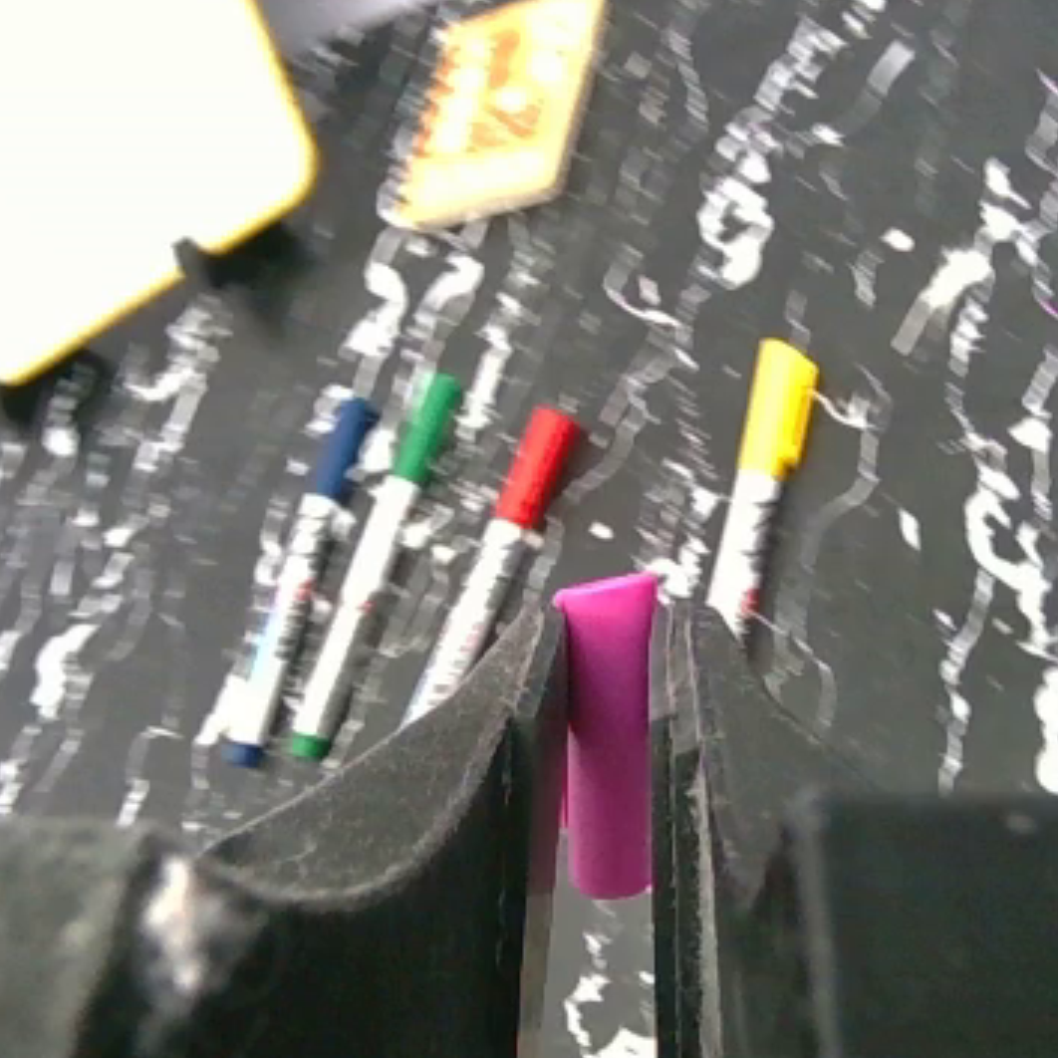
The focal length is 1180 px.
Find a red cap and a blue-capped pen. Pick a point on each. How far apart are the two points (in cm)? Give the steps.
Red cap: at (551, 434), depth ≈ 38.1 cm
Blue-capped pen: at (252, 706), depth ≈ 40.8 cm
Offset across the image ≈ 14.2 cm
Depth offset = 40.8 − 38.1 = 2.7 cm
Straight-line distance = √(offset across the image² + depth offset²) = √(14.2² + 2.7²) = 14.5 cm
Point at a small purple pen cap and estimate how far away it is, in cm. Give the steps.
Position in the image: (605, 614)
Edge pixels: (606, 581), (606, 898)
Size in pixels = 898 − 581 = 317 px
Real size ≈ 4.0 cm
Depth = focal length × real size ÷ size in pixels = 1180 × 4.0 ÷ 317 = 14.9 cm
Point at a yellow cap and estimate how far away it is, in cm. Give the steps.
Position in the image: (784, 375)
Edge pixels: (766, 475), (791, 348)
Size in pixels = √((791 − 766)² + (475 − 348)²) = 129 px
Real size ≈ 3.8 cm
Depth = focal length × real size ÷ size in pixels = 1180 × 3.8 ÷ 129 = 34.8 cm
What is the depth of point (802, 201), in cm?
37.9
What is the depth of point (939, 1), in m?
0.384
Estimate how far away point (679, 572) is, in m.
0.343
